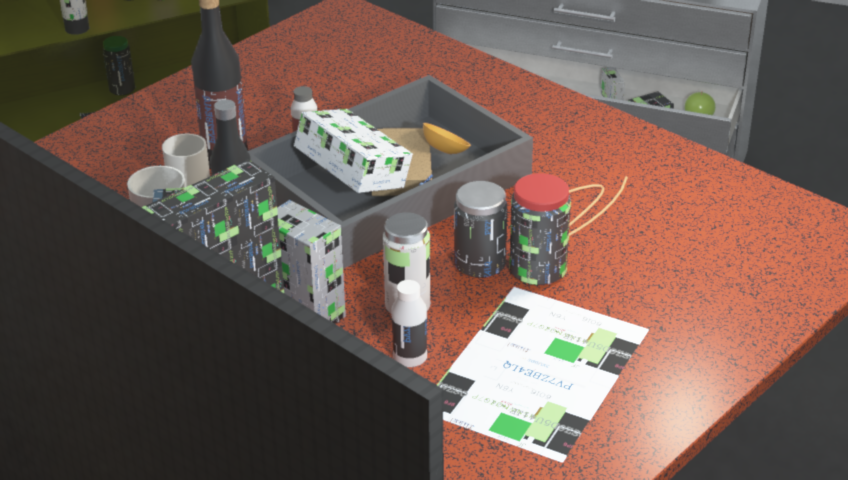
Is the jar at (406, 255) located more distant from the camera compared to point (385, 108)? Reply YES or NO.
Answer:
NO
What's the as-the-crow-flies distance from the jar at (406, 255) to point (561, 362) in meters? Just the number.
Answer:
0.26
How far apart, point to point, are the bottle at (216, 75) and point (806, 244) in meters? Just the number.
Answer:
0.94
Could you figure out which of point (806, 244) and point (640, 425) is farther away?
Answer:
point (806, 244)
